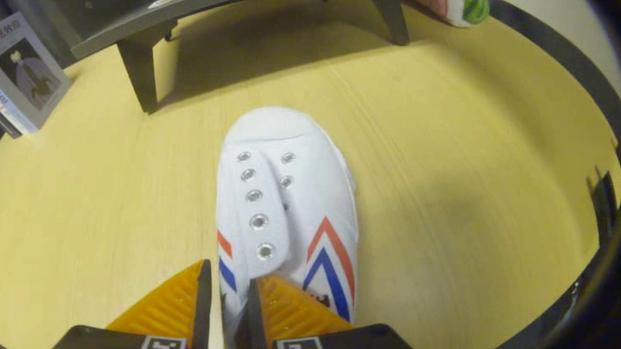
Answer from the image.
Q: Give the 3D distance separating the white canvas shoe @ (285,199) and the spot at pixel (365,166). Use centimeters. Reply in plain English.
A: The estimated distance from the spot at pixel (365,166) to the white canvas shoe @ (285,199) is 8.1 centimeters.
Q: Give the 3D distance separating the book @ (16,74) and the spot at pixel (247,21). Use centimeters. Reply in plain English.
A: The estimated distance from the spot at pixel (247,21) to the book @ (16,74) is 42.4 centimeters.
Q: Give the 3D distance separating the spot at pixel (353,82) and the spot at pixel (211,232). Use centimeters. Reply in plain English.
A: The estimated distance from the spot at pixel (211,232) to the spot at pixel (353,82) is 20.9 centimeters.
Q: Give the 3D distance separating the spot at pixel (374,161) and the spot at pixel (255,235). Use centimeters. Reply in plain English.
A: The estimated distance from the spot at pixel (255,235) to the spot at pixel (374,161) is 11.8 centimeters.
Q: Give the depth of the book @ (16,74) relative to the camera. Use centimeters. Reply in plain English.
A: From the viewpoint of this photo, the book @ (16,74) is 22.4 centimeters away.
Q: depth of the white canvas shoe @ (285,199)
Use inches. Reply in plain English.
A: From the viewpoint of this photo, the white canvas shoe @ (285,199) is 6.1 inches away.
